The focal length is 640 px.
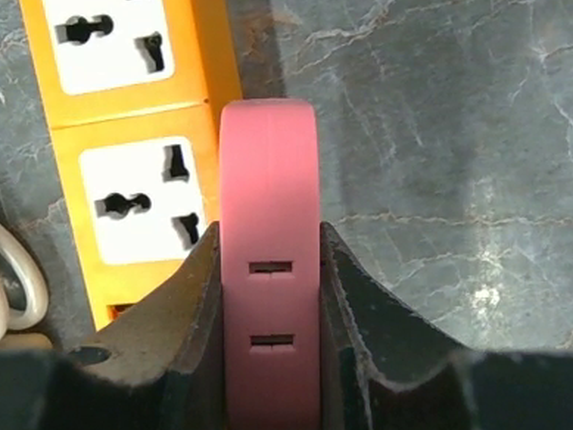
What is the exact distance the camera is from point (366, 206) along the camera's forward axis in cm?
19.6

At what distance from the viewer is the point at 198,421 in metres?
0.075

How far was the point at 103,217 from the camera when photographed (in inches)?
7.12

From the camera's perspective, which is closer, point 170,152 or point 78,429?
point 78,429

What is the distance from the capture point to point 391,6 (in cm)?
17.8

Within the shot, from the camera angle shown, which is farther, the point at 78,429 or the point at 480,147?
the point at 480,147

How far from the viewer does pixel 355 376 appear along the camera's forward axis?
0.218 feet

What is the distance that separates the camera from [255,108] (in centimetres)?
11.4

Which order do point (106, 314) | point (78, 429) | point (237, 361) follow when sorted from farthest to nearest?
point (106, 314)
point (237, 361)
point (78, 429)

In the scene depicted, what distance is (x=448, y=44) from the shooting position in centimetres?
17.7

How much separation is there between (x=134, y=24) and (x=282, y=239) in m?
0.085

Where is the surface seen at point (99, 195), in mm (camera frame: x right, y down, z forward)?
(-53, -6, 179)

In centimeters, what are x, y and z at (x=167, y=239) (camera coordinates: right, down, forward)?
(-3.3, 0.7, 17.8)

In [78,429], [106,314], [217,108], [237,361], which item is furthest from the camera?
[106,314]

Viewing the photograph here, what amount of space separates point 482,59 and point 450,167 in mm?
32

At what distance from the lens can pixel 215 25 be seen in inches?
6.83

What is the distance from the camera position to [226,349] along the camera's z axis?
10.6 centimetres

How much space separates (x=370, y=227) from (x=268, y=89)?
0.053 meters

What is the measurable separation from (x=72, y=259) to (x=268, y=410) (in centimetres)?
13.6

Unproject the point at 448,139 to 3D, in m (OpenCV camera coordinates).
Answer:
(0.047, -0.022, 0.185)

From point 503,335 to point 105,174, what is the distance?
0.128m

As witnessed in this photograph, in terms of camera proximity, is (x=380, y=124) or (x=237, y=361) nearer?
(x=237, y=361)

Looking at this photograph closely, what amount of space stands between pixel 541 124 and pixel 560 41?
23 mm
